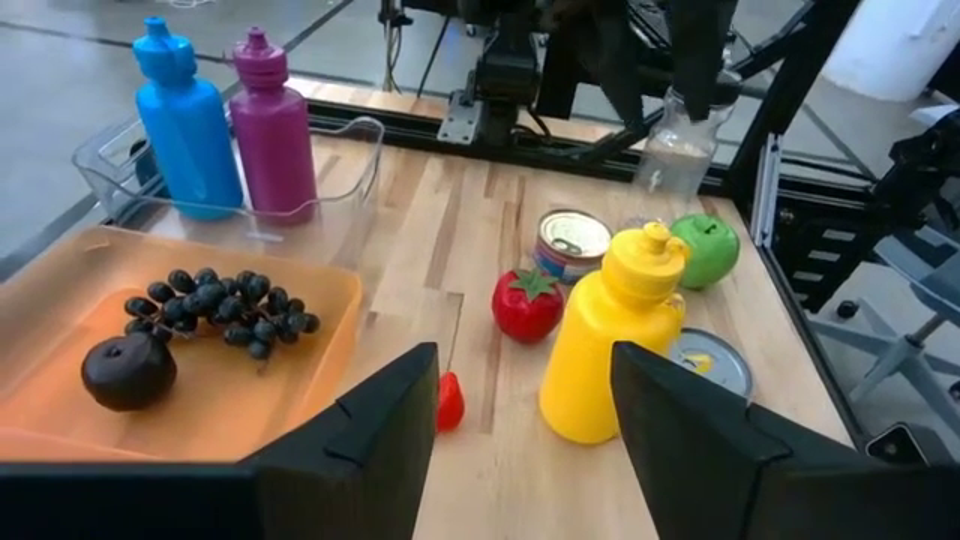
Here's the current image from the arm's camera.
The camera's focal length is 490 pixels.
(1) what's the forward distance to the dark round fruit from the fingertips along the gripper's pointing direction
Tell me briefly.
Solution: Approx. 198 mm.
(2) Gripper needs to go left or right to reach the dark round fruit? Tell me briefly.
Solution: My answer: left.
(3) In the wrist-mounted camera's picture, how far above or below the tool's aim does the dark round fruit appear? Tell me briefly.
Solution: Nudge it 125 mm down.
